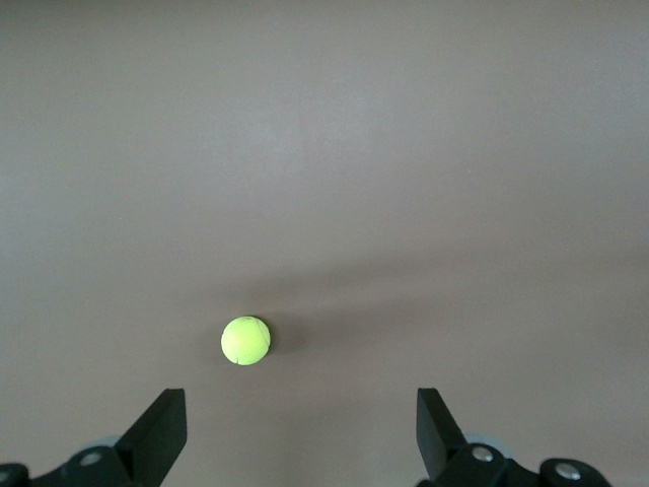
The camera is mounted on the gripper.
Query: Checking: how far is the yellow-green tennis ball from my camera right now?
1: 1074 mm 2: 529 mm
Result: 2
Query: right shift needed to reach the yellow-green tennis ball?
1: No 2: Yes
Result: 1
